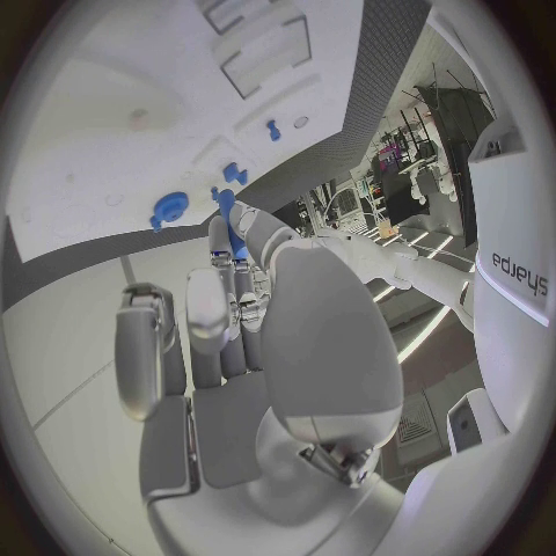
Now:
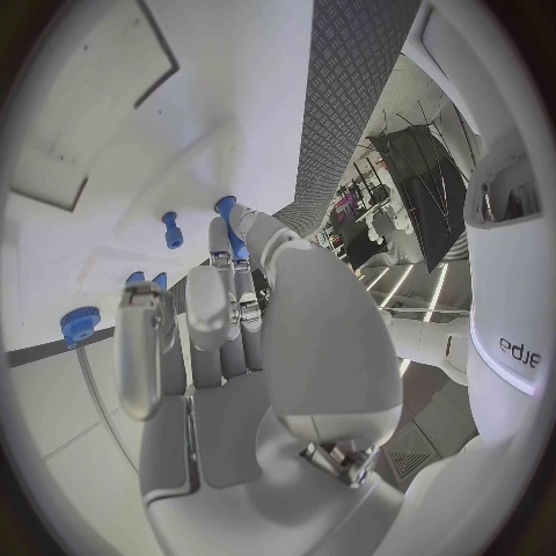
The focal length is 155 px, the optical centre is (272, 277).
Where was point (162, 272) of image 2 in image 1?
[244, 168]
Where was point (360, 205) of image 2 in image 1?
[405, 157]
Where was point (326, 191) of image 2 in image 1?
[367, 127]
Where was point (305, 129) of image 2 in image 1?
[352, 80]
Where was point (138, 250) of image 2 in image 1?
[240, 142]
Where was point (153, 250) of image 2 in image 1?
[248, 145]
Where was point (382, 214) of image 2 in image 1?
[427, 172]
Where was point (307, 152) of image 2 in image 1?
[353, 94]
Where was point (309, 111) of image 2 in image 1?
[356, 70]
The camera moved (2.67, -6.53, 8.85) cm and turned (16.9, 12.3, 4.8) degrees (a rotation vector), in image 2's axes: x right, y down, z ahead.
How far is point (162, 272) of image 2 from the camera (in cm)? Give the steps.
Match in image 1: (244, 168)
Lens distortion: too large to triangulate
Depth by eye: about 16.9 cm
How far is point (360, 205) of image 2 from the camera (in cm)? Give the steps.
Match in image 1: (405, 157)
Lens distortion: too large to triangulate
Depth by eye: about 215.8 cm
